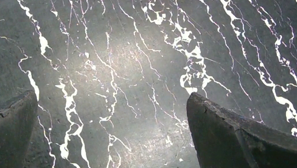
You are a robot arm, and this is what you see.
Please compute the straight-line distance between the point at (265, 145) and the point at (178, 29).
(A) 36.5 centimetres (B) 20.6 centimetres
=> A
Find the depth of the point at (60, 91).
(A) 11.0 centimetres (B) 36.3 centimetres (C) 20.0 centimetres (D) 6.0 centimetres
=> B
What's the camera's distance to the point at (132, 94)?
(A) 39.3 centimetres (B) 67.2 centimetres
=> A
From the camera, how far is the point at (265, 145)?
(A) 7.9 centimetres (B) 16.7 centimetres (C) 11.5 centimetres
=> A
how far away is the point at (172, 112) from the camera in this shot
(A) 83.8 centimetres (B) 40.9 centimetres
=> B
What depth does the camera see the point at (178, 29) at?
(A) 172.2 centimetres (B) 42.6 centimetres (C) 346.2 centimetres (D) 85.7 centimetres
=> B
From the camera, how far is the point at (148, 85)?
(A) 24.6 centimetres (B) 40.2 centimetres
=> B
